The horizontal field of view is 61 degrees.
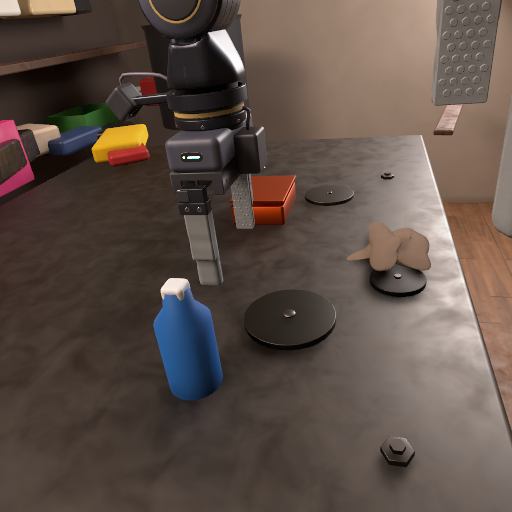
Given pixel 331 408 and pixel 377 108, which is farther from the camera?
pixel 377 108

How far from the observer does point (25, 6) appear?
165.8 centimetres

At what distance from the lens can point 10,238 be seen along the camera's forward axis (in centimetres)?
106.2

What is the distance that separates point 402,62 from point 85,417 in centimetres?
245.6

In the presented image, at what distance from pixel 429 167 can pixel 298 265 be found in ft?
1.999

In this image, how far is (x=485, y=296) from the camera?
183.8 cm

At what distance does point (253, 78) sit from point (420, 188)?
72.50 inches

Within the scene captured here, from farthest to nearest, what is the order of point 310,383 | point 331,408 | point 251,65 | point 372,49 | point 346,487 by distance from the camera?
point 251,65, point 372,49, point 310,383, point 331,408, point 346,487

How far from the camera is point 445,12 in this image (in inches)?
6.40

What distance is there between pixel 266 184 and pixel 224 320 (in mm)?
447

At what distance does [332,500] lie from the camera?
16.40 inches

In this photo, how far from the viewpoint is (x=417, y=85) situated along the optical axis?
2.428 metres

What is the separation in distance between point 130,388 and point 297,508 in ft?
0.880

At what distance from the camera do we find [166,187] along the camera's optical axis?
1275 millimetres

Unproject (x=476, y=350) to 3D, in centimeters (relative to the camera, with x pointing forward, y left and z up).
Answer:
(57.0, -28.7, -12.3)

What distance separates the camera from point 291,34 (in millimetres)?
2454

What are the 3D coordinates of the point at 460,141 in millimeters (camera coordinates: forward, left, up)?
(2516, -1177, 659)

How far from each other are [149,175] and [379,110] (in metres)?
1.664

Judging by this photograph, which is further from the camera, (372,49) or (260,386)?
(372,49)

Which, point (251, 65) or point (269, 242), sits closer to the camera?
point (269, 242)

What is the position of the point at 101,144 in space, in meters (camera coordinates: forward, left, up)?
(1.452, 0.513, 0.370)

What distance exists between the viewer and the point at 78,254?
0.944 metres

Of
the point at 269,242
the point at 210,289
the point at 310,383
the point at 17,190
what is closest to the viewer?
the point at 310,383
